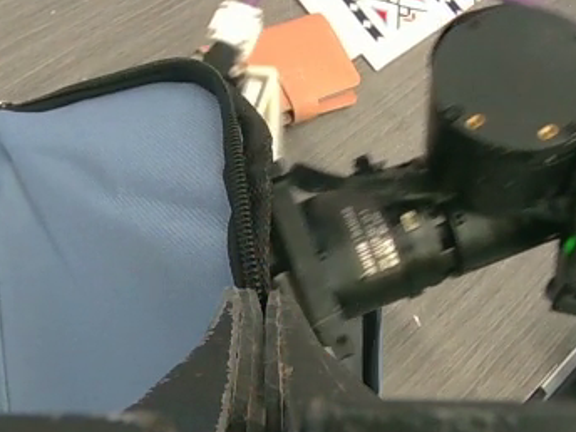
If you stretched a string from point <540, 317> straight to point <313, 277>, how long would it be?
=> The real-world distance between point <540, 317> and point <313, 277> is approximately 12.2 inches.
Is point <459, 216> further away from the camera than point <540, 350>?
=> no
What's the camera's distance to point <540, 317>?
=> The distance between the lens and point <540, 317> is 19.7 inches.
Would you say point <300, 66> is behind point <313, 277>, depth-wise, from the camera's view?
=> yes
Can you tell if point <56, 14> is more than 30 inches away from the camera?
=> no
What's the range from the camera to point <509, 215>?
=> Relative to the camera, point <509, 215> sits at a depth of 9.6 inches.
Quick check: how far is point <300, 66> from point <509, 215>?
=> As the crow flies, point <300, 66> to point <509, 215> is 10.9 inches.
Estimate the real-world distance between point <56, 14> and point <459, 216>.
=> Between point <56, 14> and point <459, 216>, the distance is 13.8 inches.
